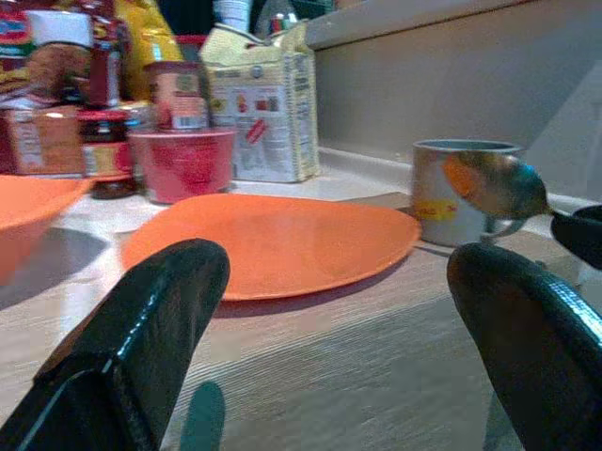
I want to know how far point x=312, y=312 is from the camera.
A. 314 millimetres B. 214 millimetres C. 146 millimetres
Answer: B
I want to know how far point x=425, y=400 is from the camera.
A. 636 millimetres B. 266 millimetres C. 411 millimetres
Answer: B
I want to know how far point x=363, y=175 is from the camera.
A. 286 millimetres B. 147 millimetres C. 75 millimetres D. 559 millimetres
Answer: D
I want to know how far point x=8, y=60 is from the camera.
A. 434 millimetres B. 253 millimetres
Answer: A
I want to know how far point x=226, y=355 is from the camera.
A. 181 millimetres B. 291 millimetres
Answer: A
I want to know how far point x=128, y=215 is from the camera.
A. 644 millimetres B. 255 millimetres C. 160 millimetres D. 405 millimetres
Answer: D
